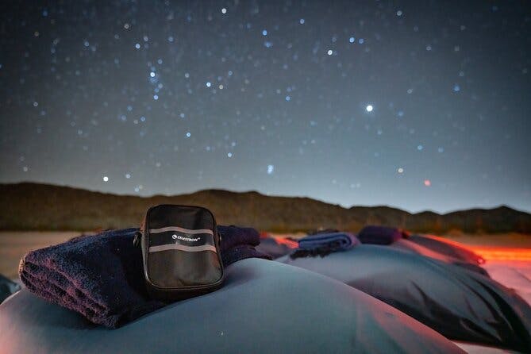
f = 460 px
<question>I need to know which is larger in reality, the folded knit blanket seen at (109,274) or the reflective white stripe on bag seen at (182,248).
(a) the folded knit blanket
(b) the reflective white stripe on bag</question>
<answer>a</answer>
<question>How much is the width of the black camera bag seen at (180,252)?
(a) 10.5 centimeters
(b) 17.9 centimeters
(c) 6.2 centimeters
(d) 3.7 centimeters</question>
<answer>b</answer>
